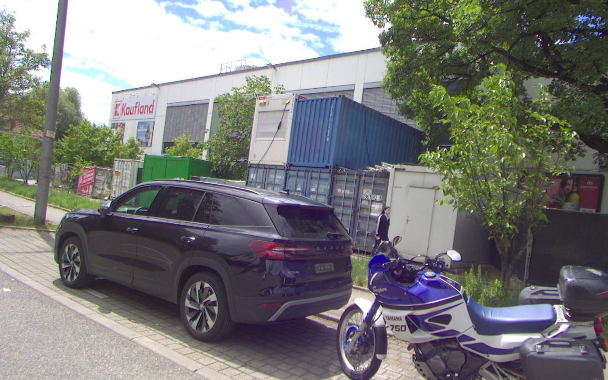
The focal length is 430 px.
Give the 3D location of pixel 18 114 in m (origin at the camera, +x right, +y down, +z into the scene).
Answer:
(-8.81, -2.22, 13.92)

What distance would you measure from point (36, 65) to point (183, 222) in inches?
478

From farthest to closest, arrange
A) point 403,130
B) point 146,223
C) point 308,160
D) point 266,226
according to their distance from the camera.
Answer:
point 403,130
point 308,160
point 146,223
point 266,226

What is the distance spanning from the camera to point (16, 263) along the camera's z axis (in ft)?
24.9

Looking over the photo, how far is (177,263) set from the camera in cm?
488

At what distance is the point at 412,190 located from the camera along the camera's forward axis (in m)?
13.3

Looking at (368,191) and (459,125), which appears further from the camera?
(368,191)

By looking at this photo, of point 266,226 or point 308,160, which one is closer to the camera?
point 266,226

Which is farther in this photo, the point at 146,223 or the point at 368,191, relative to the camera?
the point at 368,191

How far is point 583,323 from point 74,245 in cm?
614

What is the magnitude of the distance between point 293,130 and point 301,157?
3.83ft

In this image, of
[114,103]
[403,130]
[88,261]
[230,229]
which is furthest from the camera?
[114,103]

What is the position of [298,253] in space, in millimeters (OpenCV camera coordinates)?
(-54, 623, 4394)

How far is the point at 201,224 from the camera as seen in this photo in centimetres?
492

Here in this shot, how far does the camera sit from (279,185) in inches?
696

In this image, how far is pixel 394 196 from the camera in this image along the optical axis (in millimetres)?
13723

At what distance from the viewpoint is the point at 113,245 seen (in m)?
5.55

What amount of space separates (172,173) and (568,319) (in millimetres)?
22390

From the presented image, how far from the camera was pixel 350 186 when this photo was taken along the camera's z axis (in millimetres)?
15045

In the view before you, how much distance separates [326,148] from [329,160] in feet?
1.72

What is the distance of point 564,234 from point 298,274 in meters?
8.28

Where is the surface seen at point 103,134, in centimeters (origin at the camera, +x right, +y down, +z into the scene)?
(-1896, -506, 4230)

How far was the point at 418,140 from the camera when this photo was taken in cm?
1972
